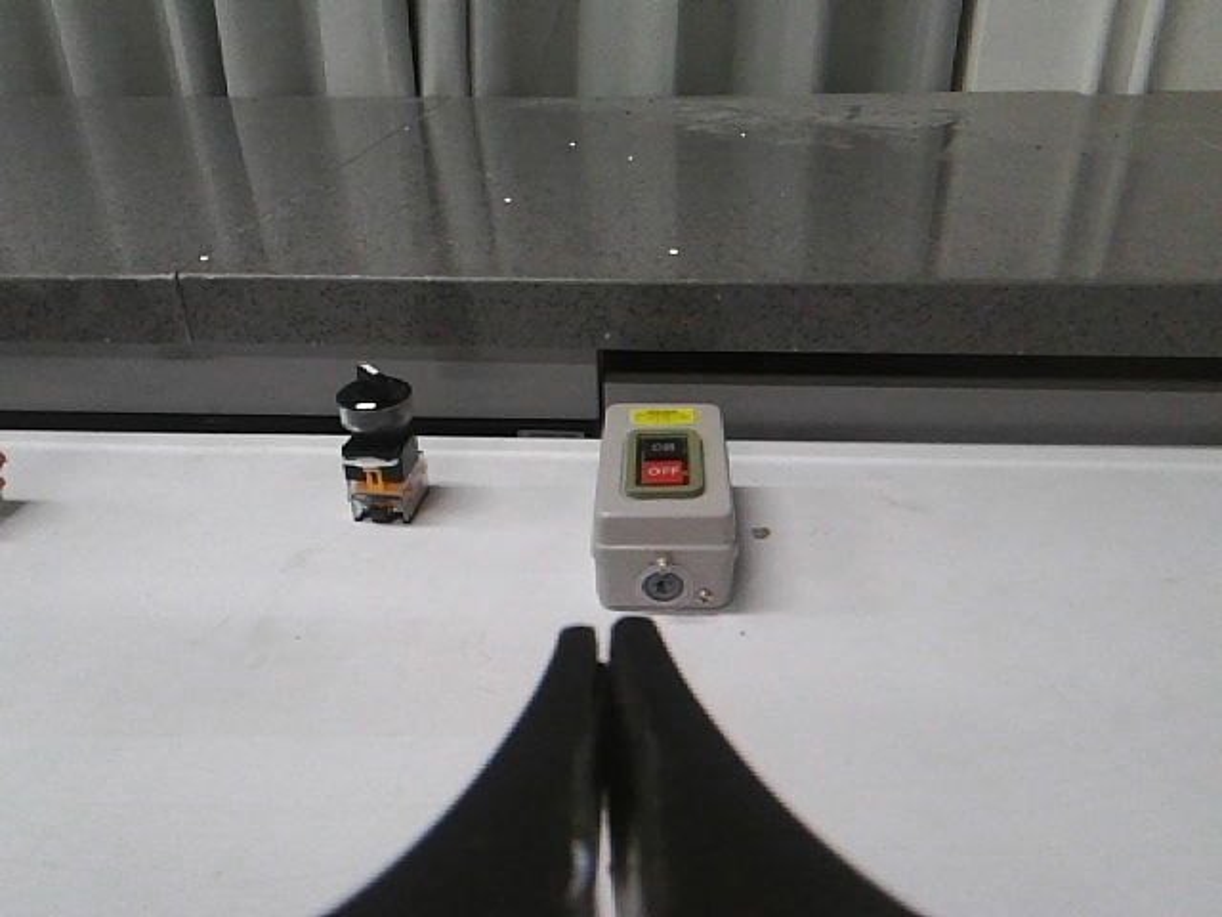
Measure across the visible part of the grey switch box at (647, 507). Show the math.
Actual size ≈ 5.4 cm
Edges: (596, 507), (732, 507)
Apparent size = 732 - 596 = 136 px
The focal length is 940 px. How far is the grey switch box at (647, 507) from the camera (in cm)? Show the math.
Distance from the camera = focal length * actual size / apparent size = 940 * 5.4 / 136 = 37.3 cm
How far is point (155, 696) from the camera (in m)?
0.36
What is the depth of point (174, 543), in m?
0.45
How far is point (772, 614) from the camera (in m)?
0.39
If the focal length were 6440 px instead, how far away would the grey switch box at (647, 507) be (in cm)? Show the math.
Distance from the camera = focal length * actual size / apparent size = 6440 * 5.4 / 136 = 255.7 cm
